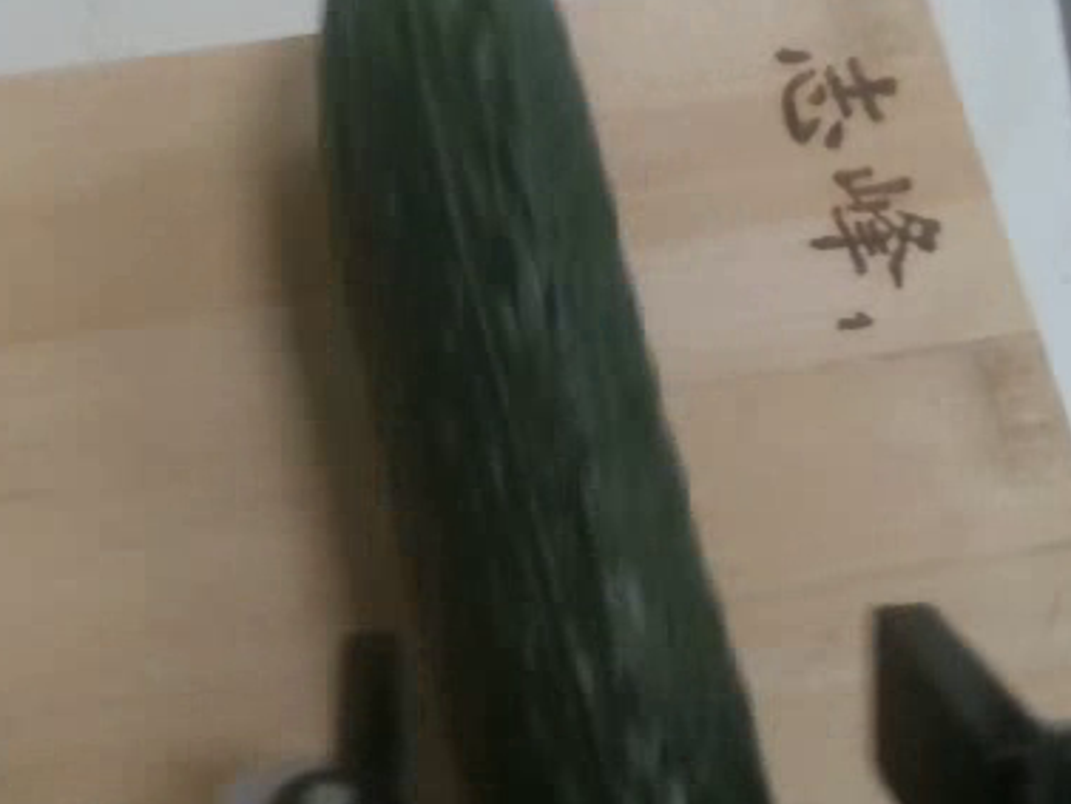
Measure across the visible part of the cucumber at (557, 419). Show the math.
True size ~ 3.7 cm
Edge pixels: (384, 466), (661, 392)
Size in the image = sqrt((661 - 384)**2 + (466 - 392)**2) = 287 px
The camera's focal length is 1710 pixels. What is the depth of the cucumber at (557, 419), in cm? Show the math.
Distance = focal length * true size / size in the image = 1710 * 3.7 / 287 = 22.0 cm
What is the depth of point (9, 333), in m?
0.27
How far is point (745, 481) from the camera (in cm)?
26.6
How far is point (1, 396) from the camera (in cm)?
26.4
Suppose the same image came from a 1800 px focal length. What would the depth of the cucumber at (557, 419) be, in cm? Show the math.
Distance = focal length * true size / size in the image = 1800 * 3.7 / 287 = 23.2 cm
